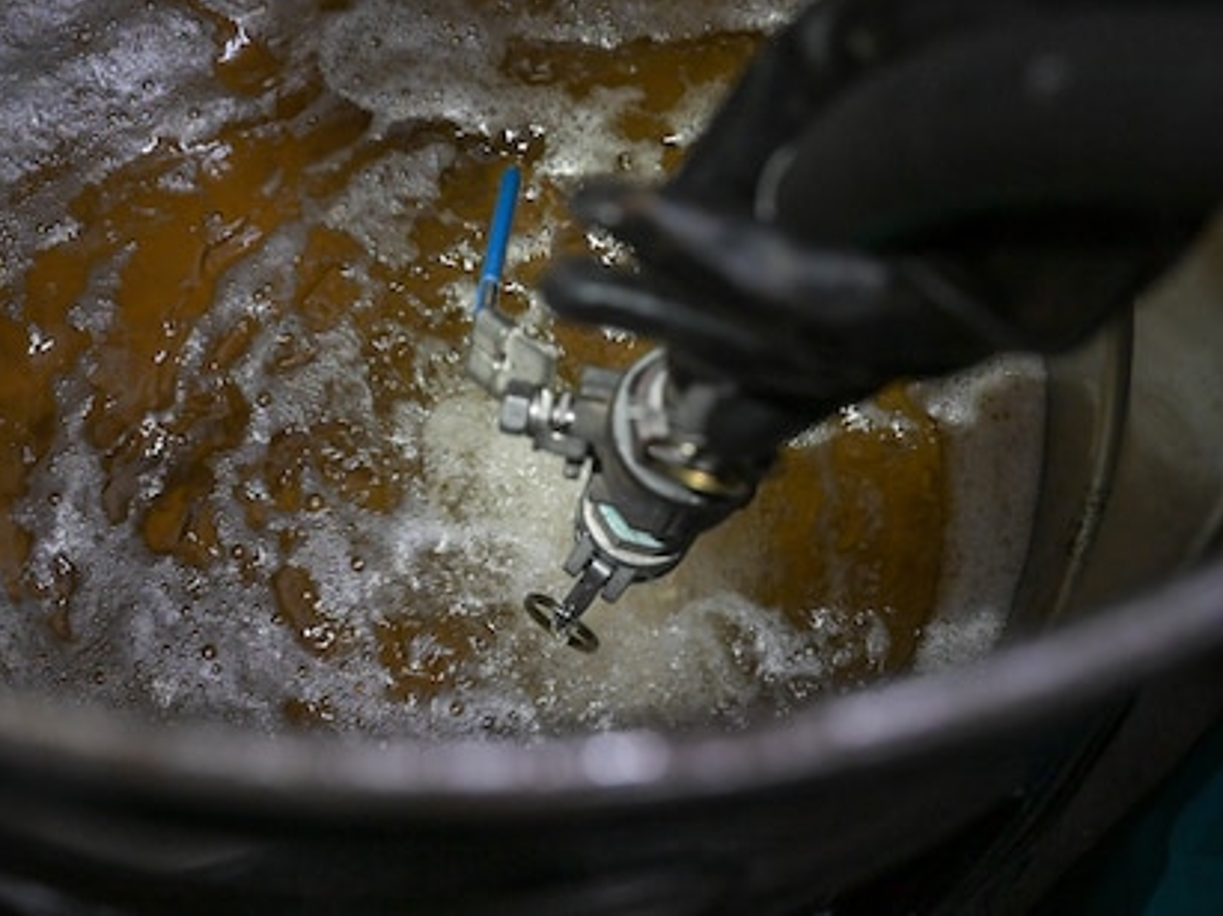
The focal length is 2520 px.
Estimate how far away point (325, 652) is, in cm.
131.8
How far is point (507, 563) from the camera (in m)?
1.344
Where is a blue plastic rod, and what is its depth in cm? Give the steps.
Position in the image: (498, 239)
Endpoints: (483, 307), (513, 168)
Apparent span = √((513 − 483)² + (307 − 168)²) = 142 px
Actual span ≈ 6.7 cm
Distance from the camera = focal length × actual span ÷ apparent span = 2520 × 6.7 ÷ 142 = 118.9 cm
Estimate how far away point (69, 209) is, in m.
1.439
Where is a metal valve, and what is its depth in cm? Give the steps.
Position in the image: (599, 450)
Endpoints: (504, 176), (659, 575)
Apparent span = √((659 − 504)² + (575 − 176)²) = 428 px
Actual span ≈ 17.5 cm
Distance from the camera = focal length × actual span ÷ apparent span = 2520 × 17.5 ÷ 428 = 103.0 cm
